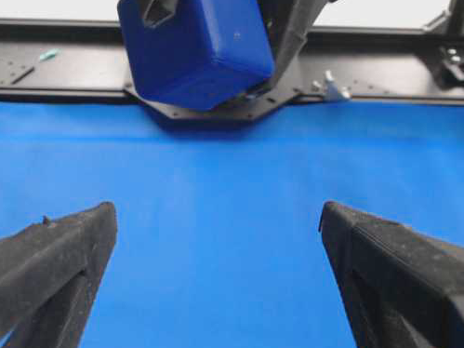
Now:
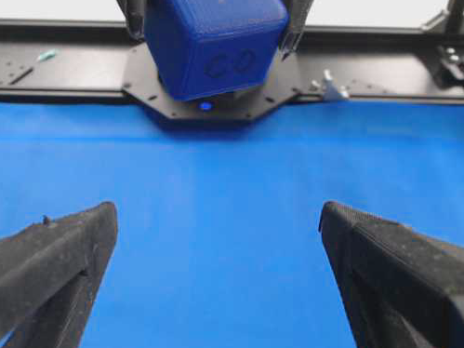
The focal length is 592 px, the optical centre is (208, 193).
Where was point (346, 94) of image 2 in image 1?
[347, 95]
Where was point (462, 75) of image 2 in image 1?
[463, 76]
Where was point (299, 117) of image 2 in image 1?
[300, 117]
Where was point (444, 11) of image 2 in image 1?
[446, 12]
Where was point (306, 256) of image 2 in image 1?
[306, 256]
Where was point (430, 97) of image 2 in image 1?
[431, 97]
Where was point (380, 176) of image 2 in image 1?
[381, 176]
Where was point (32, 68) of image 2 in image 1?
[33, 68]
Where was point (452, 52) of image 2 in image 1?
[453, 53]
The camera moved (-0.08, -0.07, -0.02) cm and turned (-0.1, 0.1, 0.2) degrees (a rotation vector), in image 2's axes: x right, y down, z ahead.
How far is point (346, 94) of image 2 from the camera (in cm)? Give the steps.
In image 1: (347, 95)
Lens distortion: small
Corrected for the turn = (347, 95) rotated by (0.1, -0.1, -0.2) degrees = (346, 93)
Parallax in y = 93 − 94 = -1 px, too small to triangulate
Depth by eye ≈ 64.6 cm
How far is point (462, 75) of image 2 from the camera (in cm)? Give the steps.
In image 1: (463, 76)
Lens distortion: small
Corrected for the turn = (463, 76) rotated by (0.1, -0.1, -0.2) degrees = (461, 74)
Parallax in x = 461 − 462 = -1 px, too small to triangulate
Depth by eye ≈ 71.2 cm
